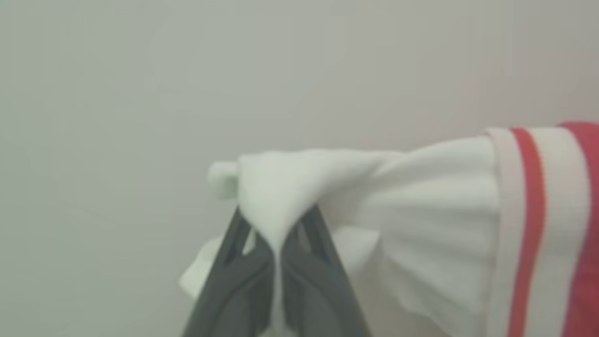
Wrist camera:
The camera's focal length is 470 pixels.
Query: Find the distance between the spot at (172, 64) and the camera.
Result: Close to 31.4 centimetres.
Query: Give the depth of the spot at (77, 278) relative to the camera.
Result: Maybe 35.5 centimetres.
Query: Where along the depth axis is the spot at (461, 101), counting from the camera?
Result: The depth is 32.0 centimetres.
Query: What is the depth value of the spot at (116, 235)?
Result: I'd estimate 34.5 centimetres.
